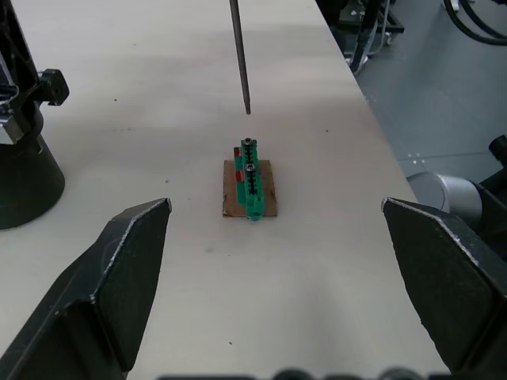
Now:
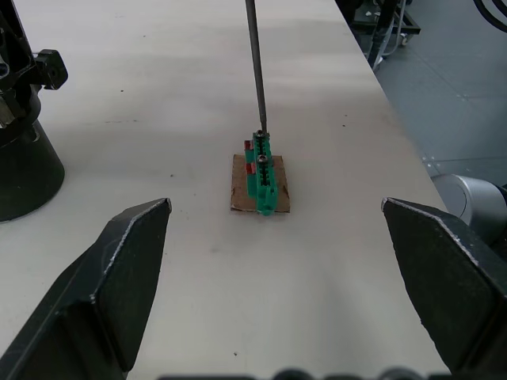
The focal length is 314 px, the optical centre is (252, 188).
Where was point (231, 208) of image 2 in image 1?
[223, 214]
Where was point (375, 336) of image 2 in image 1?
[354, 325]
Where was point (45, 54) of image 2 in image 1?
[49, 73]
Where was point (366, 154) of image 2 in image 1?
[347, 159]
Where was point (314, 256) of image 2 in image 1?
[300, 255]
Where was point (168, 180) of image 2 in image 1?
[163, 186]
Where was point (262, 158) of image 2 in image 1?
[250, 167]
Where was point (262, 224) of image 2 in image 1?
[252, 226]
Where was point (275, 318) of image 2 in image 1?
[265, 311]
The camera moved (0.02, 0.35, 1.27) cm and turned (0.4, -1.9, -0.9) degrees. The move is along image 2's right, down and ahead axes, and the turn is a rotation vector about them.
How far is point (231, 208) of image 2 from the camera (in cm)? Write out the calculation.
Match in image 1: (223, 214)
Lens distortion: small
With the camera's turn undone = (223, 214) rotated by (-0.4, 1.9, 0.9) degrees = (233, 216)
Shift in y = 216 − 208 = 8 px, too small to triangulate
Depth by eye ≈ 15.0 cm
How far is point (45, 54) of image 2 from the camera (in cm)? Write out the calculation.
Match in image 1: (49, 73)
Lens distortion: small
With the camera's turn undone = (49, 73) rotated by (-0.4, 1.9, 0.9) degrees = (66, 75)
Shift in x = 66 − 45 = 21 px
Pixels from centre = 66 − 252 = -186 px
Depth = (focal length × move right − pixels from centre × move ahead) ÷ shift = (314 × 0.02 − (-186) × 1.27) ÷ 21 = (6.28 − (-236.22)) ÷ 21 = 242.5 ÷ 21 = 11.5 cm
